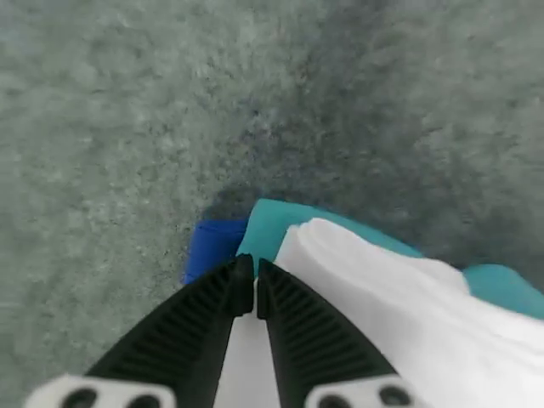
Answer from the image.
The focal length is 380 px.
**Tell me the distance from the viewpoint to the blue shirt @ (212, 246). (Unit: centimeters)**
13.5cm

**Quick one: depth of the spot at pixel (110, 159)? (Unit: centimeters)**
15.0cm

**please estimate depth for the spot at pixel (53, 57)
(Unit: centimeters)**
14.6cm

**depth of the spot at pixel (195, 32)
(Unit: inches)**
6.0in

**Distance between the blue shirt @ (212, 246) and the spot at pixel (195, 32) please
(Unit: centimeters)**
8.4cm

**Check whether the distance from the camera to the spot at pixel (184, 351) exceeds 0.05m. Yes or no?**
Yes

